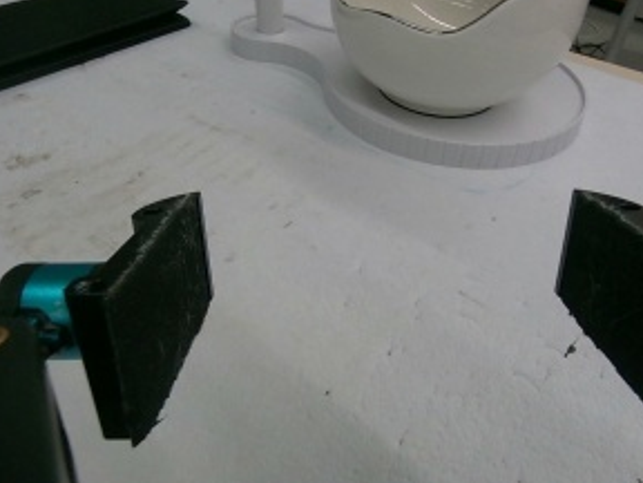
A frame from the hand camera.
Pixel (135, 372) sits 8 cm from the camera.
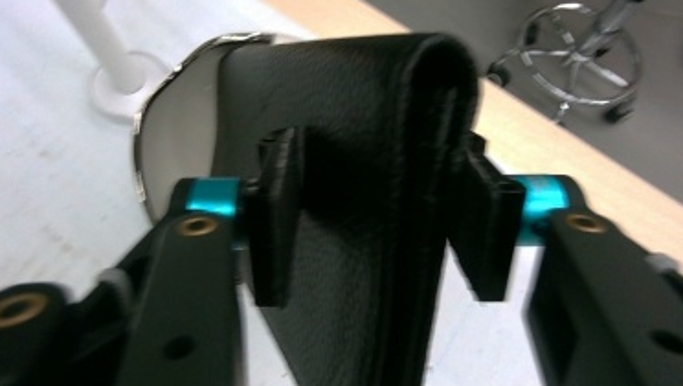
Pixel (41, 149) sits 28 cm from the camera.
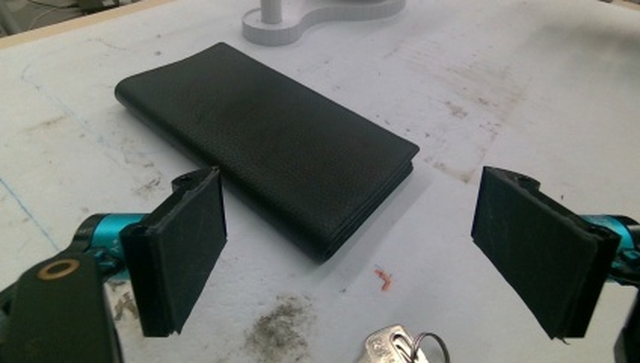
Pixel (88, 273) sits 6 cm from the camera.
